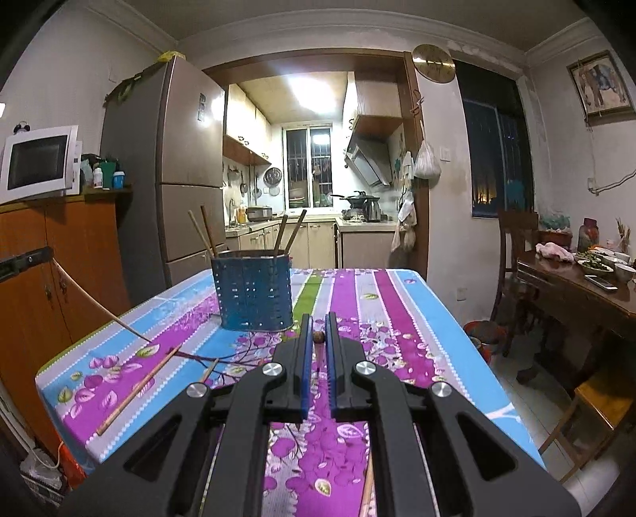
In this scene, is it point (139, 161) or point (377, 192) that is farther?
point (377, 192)

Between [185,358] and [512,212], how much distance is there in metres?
2.073

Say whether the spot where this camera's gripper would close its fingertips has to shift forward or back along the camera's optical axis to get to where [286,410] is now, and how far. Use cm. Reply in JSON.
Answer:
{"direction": "back", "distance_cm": 6.9}

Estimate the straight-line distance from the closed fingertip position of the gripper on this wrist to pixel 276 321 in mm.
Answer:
320

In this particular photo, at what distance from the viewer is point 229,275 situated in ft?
1.355

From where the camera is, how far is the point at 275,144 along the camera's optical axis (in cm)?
344.4

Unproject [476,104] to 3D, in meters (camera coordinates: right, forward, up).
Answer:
(1.245, 1.327, 1.259)

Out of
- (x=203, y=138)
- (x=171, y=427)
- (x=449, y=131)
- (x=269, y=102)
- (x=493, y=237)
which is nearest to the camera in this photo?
(x=171, y=427)

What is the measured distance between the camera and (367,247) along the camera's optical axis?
1.828m

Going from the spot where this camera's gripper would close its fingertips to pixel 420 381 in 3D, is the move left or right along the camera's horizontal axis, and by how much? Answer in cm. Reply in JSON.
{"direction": "right", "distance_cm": 13.3}

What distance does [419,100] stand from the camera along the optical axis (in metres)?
1.293

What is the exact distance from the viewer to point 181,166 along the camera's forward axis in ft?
3.202

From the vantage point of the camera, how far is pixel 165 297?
1.975 feet

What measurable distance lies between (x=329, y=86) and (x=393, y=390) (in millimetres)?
2934

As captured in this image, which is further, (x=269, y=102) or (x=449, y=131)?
(x=269, y=102)

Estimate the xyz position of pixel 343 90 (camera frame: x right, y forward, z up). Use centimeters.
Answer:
(27.3, 230.4, 200.8)

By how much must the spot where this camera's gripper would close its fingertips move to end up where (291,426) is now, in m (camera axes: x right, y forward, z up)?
(-0.032, 0.094, -0.142)

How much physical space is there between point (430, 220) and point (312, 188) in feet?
8.340

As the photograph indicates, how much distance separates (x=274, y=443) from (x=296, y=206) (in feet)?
12.234

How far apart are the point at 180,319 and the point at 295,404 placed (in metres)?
0.519

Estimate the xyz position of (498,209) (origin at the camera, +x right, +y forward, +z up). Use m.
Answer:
(1.414, 1.519, 0.427)

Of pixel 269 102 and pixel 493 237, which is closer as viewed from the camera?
pixel 493 237

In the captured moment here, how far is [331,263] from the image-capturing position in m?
3.353

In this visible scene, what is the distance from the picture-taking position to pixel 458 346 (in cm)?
34.2

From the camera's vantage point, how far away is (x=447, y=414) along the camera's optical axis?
4.9 cm

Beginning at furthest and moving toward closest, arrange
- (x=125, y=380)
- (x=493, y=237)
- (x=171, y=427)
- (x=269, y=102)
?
(x=269, y=102)
(x=493, y=237)
(x=125, y=380)
(x=171, y=427)

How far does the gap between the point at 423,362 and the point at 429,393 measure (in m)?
0.305
